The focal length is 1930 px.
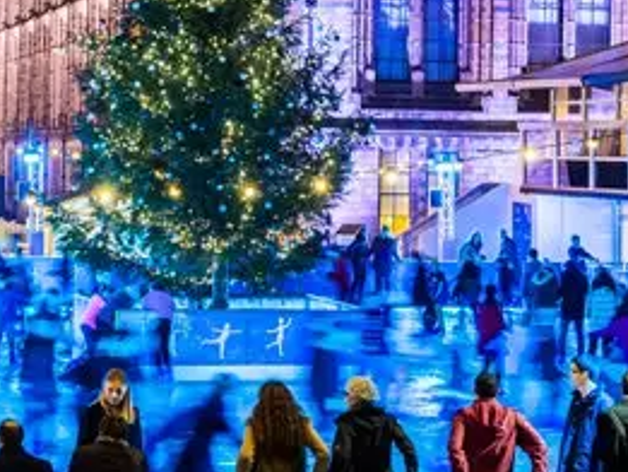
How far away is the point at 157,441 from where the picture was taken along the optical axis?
15709 mm

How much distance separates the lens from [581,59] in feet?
124

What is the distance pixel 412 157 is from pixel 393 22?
117 inches

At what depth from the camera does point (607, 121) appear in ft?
113

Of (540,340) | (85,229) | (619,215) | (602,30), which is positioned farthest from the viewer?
(602,30)

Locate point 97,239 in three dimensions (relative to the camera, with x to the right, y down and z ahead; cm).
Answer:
(-322, 6, 2865)

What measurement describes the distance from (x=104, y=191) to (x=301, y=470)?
18668mm

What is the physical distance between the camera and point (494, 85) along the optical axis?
39.6 meters

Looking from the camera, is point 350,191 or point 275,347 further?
point 350,191

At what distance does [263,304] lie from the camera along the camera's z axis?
98.1 feet

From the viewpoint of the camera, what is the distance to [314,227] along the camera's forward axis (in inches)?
1246

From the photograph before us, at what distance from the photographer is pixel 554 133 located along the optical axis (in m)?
37.8

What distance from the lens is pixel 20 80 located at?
230ft

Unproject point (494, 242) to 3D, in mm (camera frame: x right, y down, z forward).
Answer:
(3722, 120, 40325)

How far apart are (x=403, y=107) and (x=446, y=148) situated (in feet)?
4.16

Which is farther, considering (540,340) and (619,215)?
(619,215)

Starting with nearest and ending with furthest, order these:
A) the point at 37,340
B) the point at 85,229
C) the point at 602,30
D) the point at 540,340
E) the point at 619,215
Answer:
the point at 37,340 < the point at 540,340 < the point at 85,229 < the point at 619,215 < the point at 602,30

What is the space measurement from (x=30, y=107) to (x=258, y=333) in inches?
1832

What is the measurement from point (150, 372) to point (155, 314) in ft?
4.37

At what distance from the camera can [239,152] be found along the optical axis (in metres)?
28.1

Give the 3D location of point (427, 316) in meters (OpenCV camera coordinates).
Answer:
(1.54, 1.10, 26.56)

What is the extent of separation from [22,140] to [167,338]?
153ft

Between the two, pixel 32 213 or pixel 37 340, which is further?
pixel 32 213
